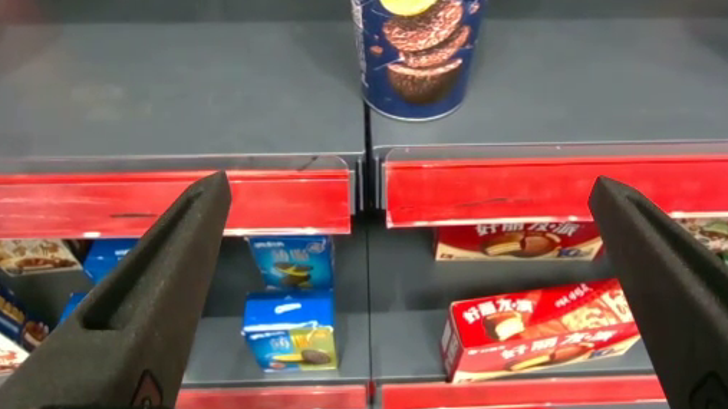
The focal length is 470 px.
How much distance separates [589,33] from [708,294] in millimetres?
296

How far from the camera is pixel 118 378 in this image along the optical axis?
7.0 cm

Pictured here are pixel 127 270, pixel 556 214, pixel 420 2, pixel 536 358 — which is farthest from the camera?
pixel 536 358

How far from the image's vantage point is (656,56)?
1.015 ft

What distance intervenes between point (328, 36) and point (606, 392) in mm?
524

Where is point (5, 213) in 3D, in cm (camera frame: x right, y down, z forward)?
(-19.8, 0.5, 26.6)

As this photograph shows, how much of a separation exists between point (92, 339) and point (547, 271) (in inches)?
25.43

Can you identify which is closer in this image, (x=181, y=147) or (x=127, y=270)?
(x=127, y=270)

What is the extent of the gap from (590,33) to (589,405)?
1.499 feet

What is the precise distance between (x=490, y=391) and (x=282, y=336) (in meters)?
0.257

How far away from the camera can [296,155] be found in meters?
0.262

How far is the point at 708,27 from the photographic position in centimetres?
32.7

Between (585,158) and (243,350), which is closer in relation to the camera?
(585,158)

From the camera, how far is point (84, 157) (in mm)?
262

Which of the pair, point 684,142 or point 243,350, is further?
point 243,350

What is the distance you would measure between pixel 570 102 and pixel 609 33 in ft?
0.280

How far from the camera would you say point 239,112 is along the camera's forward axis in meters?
0.283

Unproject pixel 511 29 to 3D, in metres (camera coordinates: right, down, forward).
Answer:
(0.106, -0.125, 0.331)

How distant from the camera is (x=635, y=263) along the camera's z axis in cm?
10.2

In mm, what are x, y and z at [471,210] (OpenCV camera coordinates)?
(65, 3, 281)

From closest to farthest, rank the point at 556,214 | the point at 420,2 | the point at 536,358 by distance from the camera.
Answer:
the point at 420,2 < the point at 556,214 < the point at 536,358

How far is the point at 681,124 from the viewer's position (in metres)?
0.271

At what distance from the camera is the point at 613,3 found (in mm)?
349
